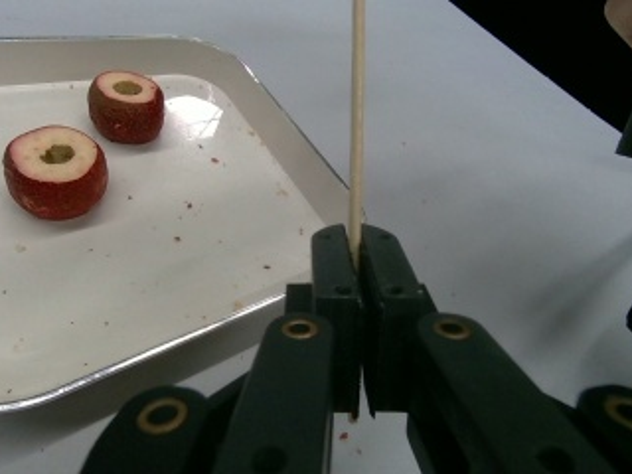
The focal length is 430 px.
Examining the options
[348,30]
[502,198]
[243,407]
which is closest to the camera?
[243,407]

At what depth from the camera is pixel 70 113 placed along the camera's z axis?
178mm

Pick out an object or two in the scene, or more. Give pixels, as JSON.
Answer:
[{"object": "stick", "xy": [358, 109]}]

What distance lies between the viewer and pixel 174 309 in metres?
0.140

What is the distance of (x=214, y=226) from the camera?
16.6cm

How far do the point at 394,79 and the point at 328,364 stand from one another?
27.8cm

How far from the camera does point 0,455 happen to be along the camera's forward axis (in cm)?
10.4

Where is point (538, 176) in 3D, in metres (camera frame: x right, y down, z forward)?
(0.145, -0.039, 0.282)

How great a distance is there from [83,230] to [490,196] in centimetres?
21.0

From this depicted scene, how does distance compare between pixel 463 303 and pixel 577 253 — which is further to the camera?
pixel 577 253

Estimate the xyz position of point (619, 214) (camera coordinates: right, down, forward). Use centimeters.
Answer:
(20.0, -1.5, 28.6)

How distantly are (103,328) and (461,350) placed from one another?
0.108 m

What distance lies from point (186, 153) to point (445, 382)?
15.8cm

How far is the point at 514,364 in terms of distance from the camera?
0.199 ft

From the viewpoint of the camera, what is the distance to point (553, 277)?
221 millimetres

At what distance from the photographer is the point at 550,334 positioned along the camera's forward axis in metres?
0.194

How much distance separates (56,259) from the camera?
13.7cm

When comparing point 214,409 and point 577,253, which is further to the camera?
point 577,253
